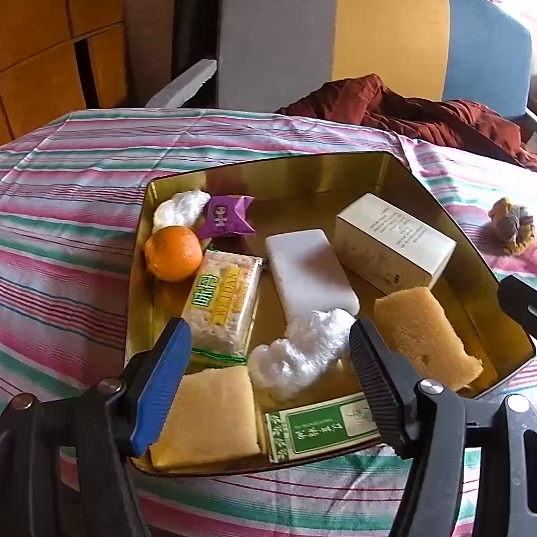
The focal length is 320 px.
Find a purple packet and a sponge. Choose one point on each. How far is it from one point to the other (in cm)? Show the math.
Purple packet: at (226, 211), depth ≈ 30.0 cm
Sponge: at (412, 323), depth ≈ 17.8 cm
Difference across the image ≈ 15.2 cm
Depth difference = 30.0 - 17.8 = 12.2 cm
Distance = √(difference across the image² + depth difference²) = √(15.2² + 12.2²) = 19.5 cm
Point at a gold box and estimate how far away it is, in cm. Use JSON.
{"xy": [297, 193], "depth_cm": 36.2}
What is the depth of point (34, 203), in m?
0.37
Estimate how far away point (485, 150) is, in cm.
53.1
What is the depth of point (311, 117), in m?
0.59
